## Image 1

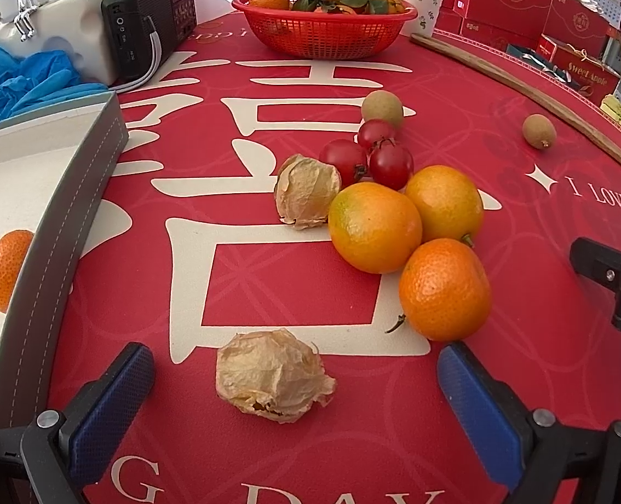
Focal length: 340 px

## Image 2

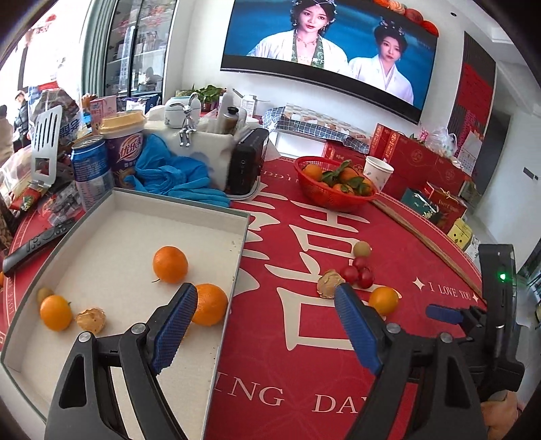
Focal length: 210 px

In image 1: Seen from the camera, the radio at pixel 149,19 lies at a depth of 194 millimetres.
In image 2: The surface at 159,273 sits 173 millimetres from the camera.
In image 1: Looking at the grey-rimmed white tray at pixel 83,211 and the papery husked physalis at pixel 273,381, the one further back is the grey-rimmed white tray.
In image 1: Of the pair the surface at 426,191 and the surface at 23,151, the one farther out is the surface at 23,151.
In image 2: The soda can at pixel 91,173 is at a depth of 202 millimetres.
